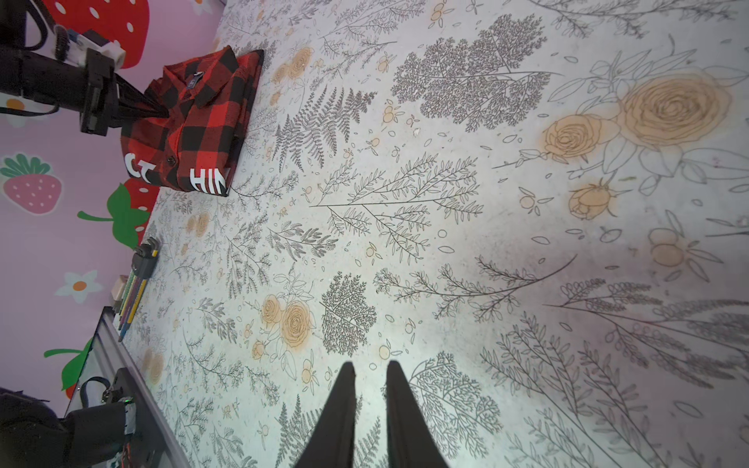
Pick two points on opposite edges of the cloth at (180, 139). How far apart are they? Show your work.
Actual size: about 21.4 cm
Edge pixels: (169, 187), (202, 56)
Size in pixels = sqrt((202 - 169)^2 + (187 - 56)^2) = 135 px
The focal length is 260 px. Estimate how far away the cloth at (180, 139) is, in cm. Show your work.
Distance from the camera = focal length * actual size / size in pixels = 260 * 21.4 / 135 = 41.2 cm
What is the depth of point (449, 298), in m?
0.175
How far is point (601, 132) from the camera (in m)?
0.150
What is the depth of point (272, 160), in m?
0.337
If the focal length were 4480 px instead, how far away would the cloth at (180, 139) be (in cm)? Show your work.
Distance from the camera = focal length * actual size / size in pixels = 4480 * 21.4 / 135 = 710.2 cm
